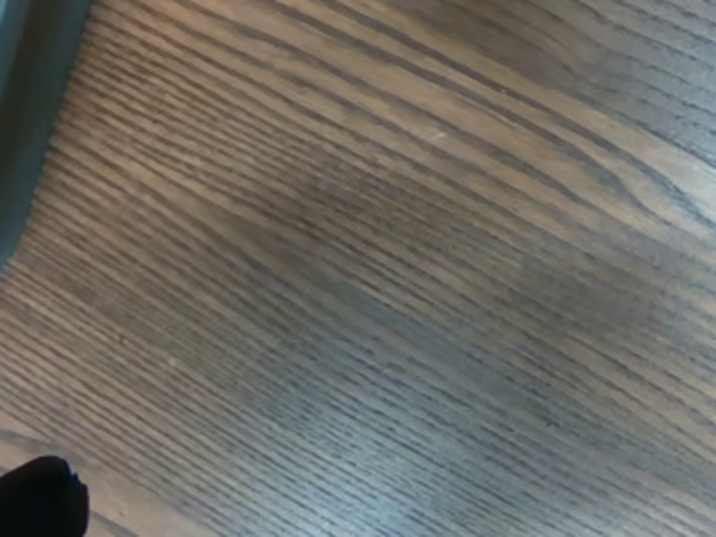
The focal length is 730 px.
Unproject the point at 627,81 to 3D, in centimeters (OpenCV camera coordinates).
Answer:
(6.7, -4.6, 17.2)

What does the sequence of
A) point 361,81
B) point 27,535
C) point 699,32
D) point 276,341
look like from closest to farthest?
1. point 27,535
2. point 699,32
3. point 361,81
4. point 276,341

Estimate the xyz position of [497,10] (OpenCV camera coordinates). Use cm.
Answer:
(3.5, -6.5, 17.8)

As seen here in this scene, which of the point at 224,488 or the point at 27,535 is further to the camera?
the point at 224,488

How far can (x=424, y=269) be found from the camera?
196mm

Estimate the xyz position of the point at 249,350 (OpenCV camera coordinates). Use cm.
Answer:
(-3.0, 2.3, 21.6)

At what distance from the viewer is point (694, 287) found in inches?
6.91

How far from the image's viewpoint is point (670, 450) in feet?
0.606

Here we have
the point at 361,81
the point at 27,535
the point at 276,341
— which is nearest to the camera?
the point at 27,535

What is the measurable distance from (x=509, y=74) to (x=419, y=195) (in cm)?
3.9

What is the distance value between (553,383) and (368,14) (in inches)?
4.30

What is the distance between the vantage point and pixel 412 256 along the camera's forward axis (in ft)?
0.645

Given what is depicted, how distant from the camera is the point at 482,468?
202 millimetres

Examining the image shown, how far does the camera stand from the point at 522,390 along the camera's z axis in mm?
194

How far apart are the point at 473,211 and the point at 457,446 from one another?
6.6 centimetres

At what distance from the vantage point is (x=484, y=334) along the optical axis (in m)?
0.194

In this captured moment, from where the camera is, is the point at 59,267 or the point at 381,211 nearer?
the point at 381,211

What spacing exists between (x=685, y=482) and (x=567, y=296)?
0.194ft

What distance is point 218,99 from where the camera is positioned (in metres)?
0.205

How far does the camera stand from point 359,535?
0.711 feet

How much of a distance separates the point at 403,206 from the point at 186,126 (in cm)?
6.6

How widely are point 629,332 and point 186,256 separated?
0.412ft

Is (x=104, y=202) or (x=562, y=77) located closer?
(x=562, y=77)
